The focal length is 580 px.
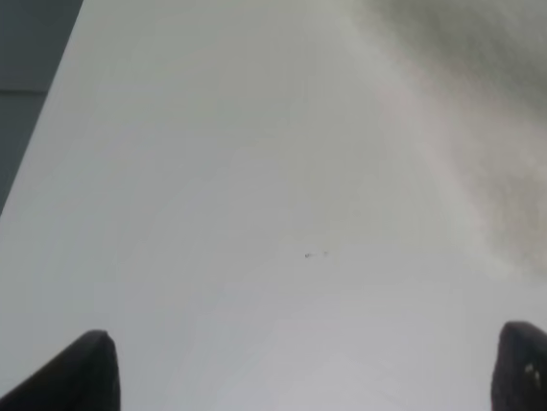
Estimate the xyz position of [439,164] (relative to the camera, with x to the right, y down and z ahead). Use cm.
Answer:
(6.4, -1.6, 22.4)

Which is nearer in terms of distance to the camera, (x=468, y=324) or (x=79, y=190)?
(x=468, y=324)

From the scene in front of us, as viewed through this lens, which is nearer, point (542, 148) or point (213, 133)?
point (542, 148)

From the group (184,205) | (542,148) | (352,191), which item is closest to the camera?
(542,148)

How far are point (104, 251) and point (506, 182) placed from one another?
0.762 feet

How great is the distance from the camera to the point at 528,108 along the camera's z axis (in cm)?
20.8

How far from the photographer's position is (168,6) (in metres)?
0.298

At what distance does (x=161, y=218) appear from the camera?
32.0cm

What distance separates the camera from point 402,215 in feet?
0.780

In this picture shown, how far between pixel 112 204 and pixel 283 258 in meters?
0.119

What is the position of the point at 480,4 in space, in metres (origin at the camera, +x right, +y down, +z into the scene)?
(0.075, -0.073, 0.213)

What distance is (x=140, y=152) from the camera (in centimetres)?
32.2

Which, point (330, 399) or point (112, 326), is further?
point (112, 326)

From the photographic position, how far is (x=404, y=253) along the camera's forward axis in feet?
0.794

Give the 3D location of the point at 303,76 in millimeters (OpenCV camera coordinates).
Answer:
(13, -57, 256)

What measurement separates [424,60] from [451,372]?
0.125 metres

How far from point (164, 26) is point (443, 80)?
0.151 metres

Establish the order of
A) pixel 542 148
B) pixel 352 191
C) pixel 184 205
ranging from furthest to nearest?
pixel 184 205, pixel 352 191, pixel 542 148

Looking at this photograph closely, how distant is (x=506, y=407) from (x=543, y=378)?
16 millimetres

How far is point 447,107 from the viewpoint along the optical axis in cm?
22.1

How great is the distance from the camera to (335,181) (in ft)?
0.841

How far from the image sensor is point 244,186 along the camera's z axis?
0.935 feet

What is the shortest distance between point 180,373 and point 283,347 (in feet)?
0.240
